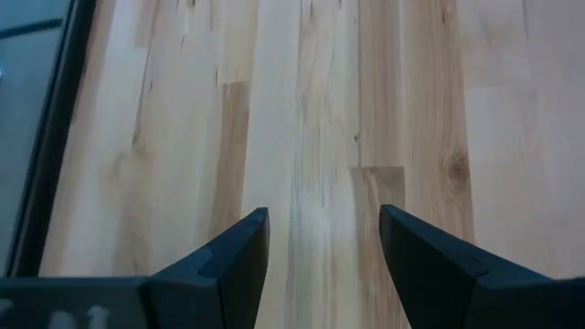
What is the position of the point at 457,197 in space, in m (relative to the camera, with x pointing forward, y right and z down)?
(0.205, 0.113, 0.021)

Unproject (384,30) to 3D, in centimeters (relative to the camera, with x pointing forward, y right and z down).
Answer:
(24.7, 7.5, -11.5)

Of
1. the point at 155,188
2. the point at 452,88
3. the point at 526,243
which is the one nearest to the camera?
the point at 526,243

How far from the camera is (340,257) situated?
22.0cm

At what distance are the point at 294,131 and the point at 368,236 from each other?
0.341 ft

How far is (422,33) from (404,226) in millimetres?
209

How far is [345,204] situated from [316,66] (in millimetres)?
123

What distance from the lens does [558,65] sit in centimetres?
20.4

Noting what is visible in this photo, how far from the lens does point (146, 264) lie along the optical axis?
0.267 metres

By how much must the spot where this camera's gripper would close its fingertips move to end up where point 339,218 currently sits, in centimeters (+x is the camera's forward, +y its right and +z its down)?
(11.6, 2.3, 2.0)

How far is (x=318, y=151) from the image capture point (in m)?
0.242

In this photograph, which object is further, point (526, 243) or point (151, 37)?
point (151, 37)

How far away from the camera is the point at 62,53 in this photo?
1.118ft

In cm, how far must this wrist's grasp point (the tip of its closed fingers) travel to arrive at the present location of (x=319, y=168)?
13.1

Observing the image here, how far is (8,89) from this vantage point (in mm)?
364

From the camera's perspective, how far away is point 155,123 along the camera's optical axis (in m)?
0.298

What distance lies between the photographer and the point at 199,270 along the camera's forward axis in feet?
0.201

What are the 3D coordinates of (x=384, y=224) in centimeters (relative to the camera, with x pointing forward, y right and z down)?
(10.3, 3.1, 2.0)

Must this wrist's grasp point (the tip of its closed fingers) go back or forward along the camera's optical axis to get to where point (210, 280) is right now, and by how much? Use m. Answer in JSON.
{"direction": "back", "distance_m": 0.052}

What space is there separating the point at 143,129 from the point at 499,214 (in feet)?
1.041

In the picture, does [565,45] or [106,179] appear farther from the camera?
[106,179]

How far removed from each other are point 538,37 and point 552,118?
6.2 centimetres

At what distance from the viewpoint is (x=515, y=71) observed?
0.692ft

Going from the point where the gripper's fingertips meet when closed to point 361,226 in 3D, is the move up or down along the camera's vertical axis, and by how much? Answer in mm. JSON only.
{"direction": "down", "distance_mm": 24}

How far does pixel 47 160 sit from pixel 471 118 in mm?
410

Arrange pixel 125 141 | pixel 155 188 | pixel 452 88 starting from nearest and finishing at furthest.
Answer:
pixel 452 88
pixel 155 188
pixel 125 141

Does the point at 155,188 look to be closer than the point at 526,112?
No
